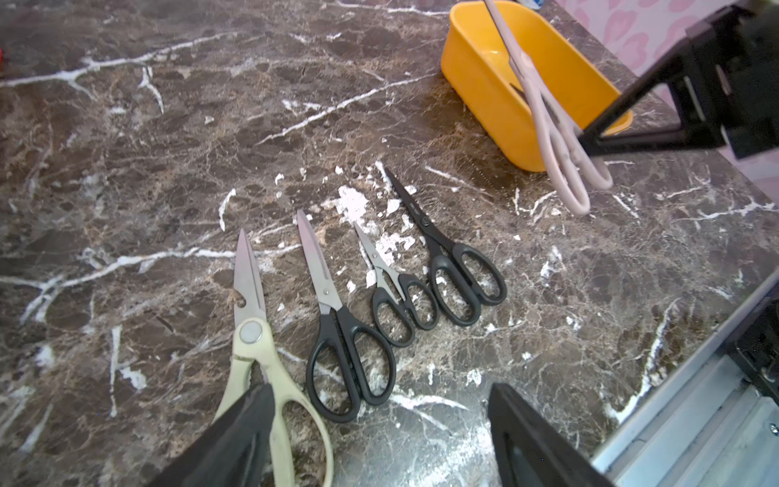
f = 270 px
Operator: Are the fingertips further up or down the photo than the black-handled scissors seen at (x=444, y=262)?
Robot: Down
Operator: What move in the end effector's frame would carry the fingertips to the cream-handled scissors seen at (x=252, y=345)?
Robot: Left 9.2 cm, down 6.3 cm and forward 8.1 cm
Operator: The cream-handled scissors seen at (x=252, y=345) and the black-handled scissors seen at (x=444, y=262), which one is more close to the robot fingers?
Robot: The cream-handled scissors
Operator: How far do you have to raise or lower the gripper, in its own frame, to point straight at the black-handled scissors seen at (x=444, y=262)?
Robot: Down 4.4 cm
